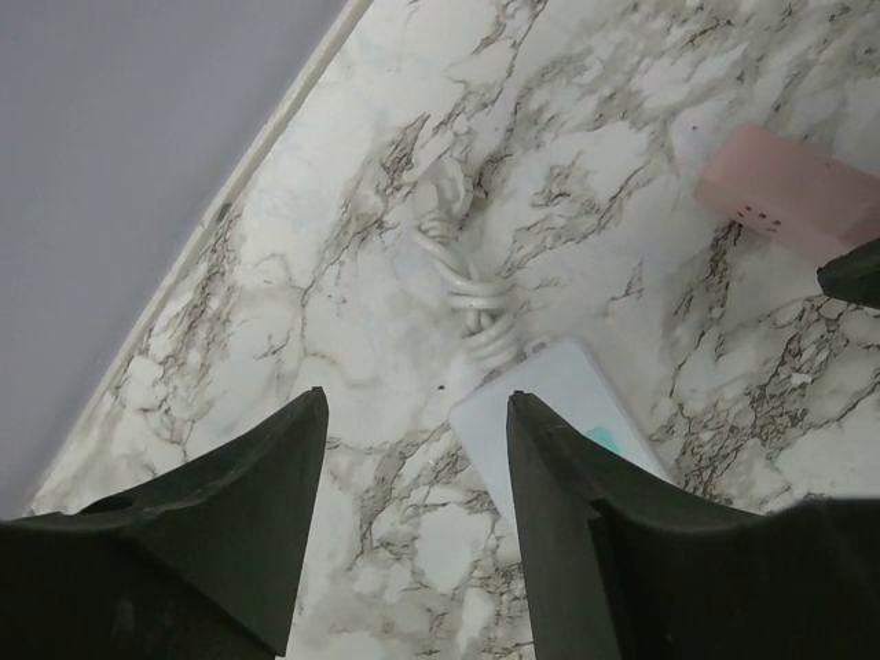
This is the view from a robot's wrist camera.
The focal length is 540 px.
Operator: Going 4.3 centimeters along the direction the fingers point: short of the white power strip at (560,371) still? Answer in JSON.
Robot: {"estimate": true}
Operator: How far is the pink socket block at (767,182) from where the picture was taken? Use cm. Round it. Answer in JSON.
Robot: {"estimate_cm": 21}
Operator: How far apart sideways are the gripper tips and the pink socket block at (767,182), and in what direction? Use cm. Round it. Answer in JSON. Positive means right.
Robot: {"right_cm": 13}
